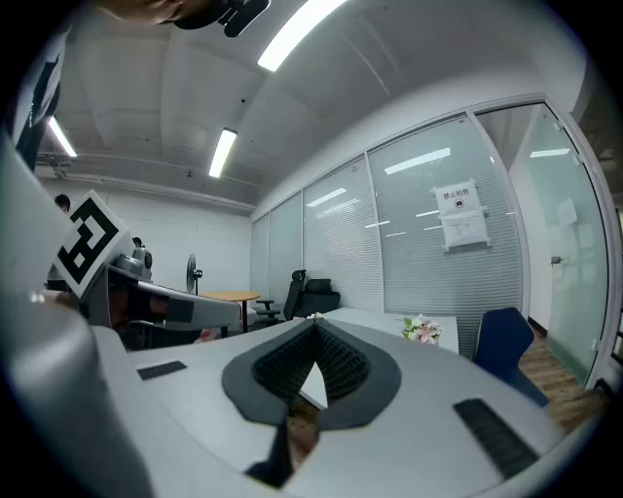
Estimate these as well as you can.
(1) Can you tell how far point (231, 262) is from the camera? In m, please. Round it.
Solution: 3.35
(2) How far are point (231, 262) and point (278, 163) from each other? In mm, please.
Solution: 2602
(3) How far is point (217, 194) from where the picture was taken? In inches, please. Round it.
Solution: 124
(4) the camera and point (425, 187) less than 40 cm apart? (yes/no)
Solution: No.
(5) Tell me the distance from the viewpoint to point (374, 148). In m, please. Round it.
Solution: 1.35
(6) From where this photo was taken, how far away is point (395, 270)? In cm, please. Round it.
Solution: 114
